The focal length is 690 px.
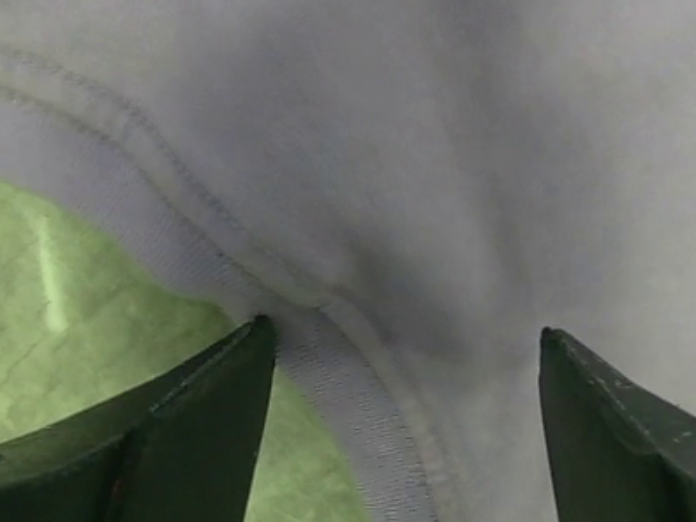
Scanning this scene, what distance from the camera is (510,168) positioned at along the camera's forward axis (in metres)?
0.149

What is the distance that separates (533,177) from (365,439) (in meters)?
0.076

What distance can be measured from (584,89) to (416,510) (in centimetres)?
11.4

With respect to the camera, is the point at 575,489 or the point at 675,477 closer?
the point at 675,477

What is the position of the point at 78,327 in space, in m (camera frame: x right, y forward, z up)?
(-0.056, 0.152, -0.014)

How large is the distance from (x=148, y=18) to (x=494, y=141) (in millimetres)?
72

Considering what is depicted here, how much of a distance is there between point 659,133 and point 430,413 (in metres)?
0.086

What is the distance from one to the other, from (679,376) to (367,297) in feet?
0.292

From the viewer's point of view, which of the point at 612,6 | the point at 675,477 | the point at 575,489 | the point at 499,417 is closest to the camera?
the point at 675,477

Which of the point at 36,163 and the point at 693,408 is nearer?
the point at 36,163

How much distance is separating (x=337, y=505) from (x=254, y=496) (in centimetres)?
2.1

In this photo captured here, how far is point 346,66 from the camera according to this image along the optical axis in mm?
138

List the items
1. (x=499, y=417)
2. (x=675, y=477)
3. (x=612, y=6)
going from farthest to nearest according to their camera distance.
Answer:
1. (x=499, y=417)
2. (x=612, y=6)
3. (x=675, y=477)

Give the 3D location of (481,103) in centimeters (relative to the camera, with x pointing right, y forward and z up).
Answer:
(2.8, 14.3, 3.3)

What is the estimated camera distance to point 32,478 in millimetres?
71

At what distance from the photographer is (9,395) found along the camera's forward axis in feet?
0.511

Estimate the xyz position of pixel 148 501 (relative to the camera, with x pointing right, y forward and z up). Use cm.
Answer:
(-2.5, 9.0, -3.0)

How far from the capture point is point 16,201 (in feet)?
0.462

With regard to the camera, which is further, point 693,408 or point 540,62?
point 693,408

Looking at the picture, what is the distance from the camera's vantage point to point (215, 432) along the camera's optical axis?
4.53 inches

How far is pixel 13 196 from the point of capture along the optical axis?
0.140 m

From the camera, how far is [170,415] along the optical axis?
9.7 centimetres

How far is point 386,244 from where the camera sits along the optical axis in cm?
15.3
